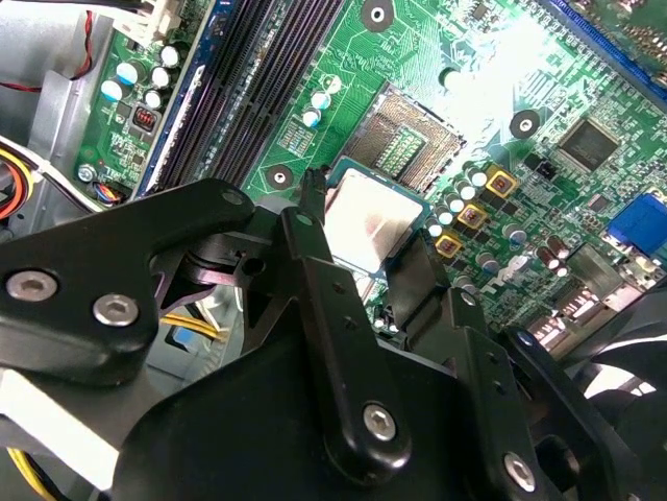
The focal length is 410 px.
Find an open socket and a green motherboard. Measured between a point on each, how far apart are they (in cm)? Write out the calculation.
Open socket: at (412, 137), depth ≈ 17.3 cm
Green motherboard: at (563, 85), depth ≈ 16.2 cm
Difference across the image ≈ 6.1 cm
Depth difference = 17.3 − 16.2 = 1.1 cm
Total distance = √(difference across the image² + depth difference²) = √(6.1² + 1.1²) = 6.2 cm
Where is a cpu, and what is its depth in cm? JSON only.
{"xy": [367, 214], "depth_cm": 14.5}
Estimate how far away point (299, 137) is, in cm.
17.4
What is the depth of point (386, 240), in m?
0.151
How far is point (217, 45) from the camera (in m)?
0.145
